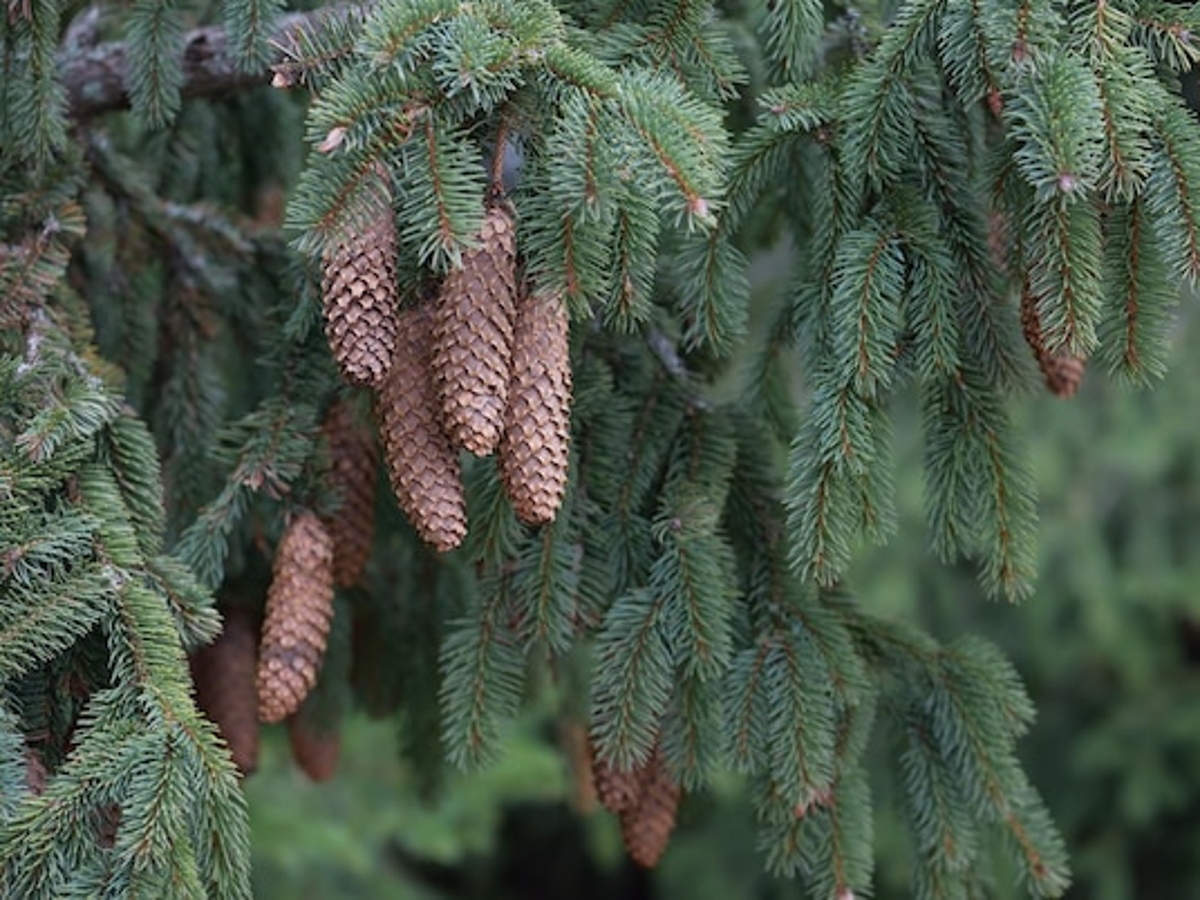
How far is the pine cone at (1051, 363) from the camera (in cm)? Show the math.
Opposite edges: (1020, 298), (1082, 381)
Physical size ≈ 4.9 cm
Size in the image = sqrt((1082 - 1020)^2 + (381 - 298)^2) = 104 px
Focal length ≈ 5050 px
Distance = focal length * physical size / size in the image = 5050 * 4.9 / 104 = 237.9 cm
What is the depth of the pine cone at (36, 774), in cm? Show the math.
Opposite edges: (34, 751), (35, 794)
Physical size ≈ 1.9 cm
Size in the image = sqrt((35 - 34)^2 + (794 - 751)^2) = 43 px
Distance = focal length * physical size / size in the image = 5050 * 1.9 / 43 = 223.1 cm
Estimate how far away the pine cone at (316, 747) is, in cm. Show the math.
Opposite edges: (309, 714), (309, 779)
Physical size ≈ 3.4 cm
Size in the image = 779 - 714 = 65 px
Distance = focal length * physical size / size in the image = 5050 * 3.4 / 65 = 264.2 cm
